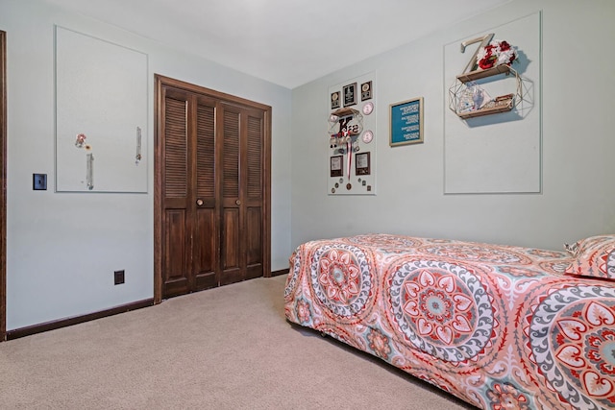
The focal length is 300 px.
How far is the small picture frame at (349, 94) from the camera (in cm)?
323.0
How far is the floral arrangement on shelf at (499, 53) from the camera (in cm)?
212.8
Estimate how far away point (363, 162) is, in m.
3.13
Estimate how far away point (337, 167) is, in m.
3.36
